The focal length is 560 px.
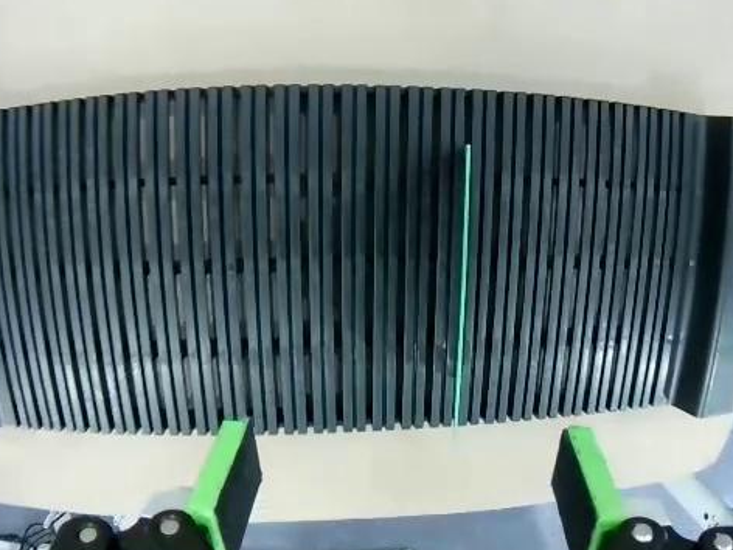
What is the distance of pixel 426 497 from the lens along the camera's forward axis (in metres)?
0.330

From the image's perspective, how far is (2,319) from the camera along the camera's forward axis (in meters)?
0.261

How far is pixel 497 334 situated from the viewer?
0.937ft

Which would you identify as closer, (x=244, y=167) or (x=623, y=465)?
(x=244, y=167)

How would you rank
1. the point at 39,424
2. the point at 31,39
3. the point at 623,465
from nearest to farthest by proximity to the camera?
1. the point at 31,39
2. the point at 39,424
3. the point at 623,465

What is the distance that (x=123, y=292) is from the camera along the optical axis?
0.266 m

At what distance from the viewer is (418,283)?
27.6cm

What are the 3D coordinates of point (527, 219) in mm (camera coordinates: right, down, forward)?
(82, -28, 277)

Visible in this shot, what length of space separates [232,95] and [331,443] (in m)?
0.198

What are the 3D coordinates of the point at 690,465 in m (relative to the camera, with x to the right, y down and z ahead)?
(0.238, 0.142, 0.350)

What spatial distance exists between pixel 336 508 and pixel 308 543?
1.193 m

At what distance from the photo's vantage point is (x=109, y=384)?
27.6cm

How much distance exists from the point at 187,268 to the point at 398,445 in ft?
0.516

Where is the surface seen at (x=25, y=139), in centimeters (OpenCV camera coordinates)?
(-17.3, -6.8, 24.2)

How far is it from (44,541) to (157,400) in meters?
1.464

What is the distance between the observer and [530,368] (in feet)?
0.962

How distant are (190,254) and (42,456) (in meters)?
0.178

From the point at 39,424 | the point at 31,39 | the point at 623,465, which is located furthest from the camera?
the point at 623,465

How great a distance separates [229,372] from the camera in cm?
27.8

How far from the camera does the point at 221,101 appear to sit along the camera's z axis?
9.89 inches

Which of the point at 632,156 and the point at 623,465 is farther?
the point at 623,465

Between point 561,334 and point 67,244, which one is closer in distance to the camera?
point 67,244

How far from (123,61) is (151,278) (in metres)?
0.114
